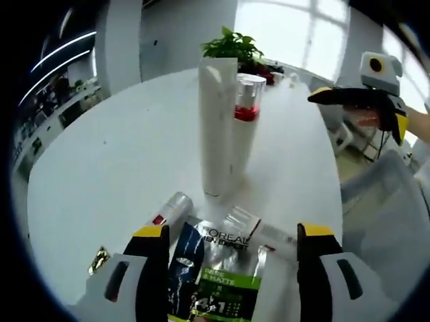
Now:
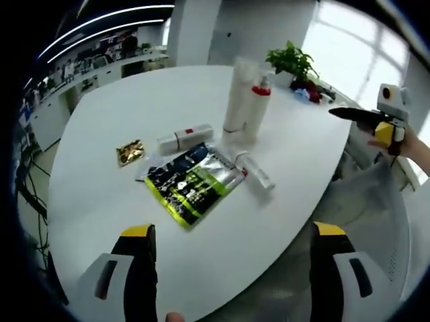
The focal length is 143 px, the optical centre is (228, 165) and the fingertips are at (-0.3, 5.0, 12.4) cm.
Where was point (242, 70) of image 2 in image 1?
[217, 83]
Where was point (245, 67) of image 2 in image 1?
[220, 78]
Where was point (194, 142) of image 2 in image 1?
[177, 228]
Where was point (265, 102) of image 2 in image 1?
[253, 126]
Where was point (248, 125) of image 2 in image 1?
[235, 166]
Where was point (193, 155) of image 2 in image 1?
[187, 252]
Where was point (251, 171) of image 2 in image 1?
[279, 246]
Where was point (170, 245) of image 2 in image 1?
out of view
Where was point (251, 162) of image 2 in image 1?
[271, 233]
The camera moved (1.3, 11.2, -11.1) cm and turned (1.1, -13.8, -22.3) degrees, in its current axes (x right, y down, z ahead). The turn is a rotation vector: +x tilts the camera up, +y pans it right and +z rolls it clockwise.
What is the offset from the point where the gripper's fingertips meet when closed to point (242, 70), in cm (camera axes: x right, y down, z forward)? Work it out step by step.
Match in image 1: (217, 83)
Lens distortion: significant, but it mostly cancels in the depth
Without the rotation = (217, 83) rotated by (-1.1, 13.8, 22.3) degrees = (283, 92)
Parallax in x = 283 − 242 = 41 px
Pixels from centre = 283 − 228 = 55 px
Depth = (focal length × move right − pixels from centre × move ahead) / parallax = (143 × 1.3 − 55 × (-11.1)) / 41 = (185.9 − (-610.5)) / 41 = 796.4 / 41 = 19.4 cm
Right of the camera ≈ 2.3 cm
Down from the camera ≈ -15.6 cm
From the fingertips = (right, down, depth) − fingertips = (2.3, -15.6, 19.4) − (-0.3, 5.0, 12.4) = (2.6, -20.6, 7.0) cm
Between the fingers? no
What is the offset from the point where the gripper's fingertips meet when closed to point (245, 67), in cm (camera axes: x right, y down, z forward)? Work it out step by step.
Match in image 1: (220, 78)
Lens distortion: significant, but it mostly cancels in the depth
Without the rotation = (220, 78) rotated by (-1.1, 13.8, 22.3) degrees = (288, 88)
Parallax in x = 288 − 245 = 43 px
Pixels from centre = 288 − 228 = 60 px
Depth = (focal length × move right − pixels from centre × move ahead) / parallax = (143 × 1.3 − 60 × (-11.1)) / 43 = (185.9 − (-666)) / 43 = 851.9 / 43 = 19.8 cm
Right of the camera ≈ 2.9 cm
Down from the camera ≈ -16.6 cm
From the fingertips = (right, down, depth) − fingertips = (2.9, -16.6, 19.8) − (-0.3, 5.0, 12.4) = (3.2, -21.6, 7.4) cm
Between the fingers? no
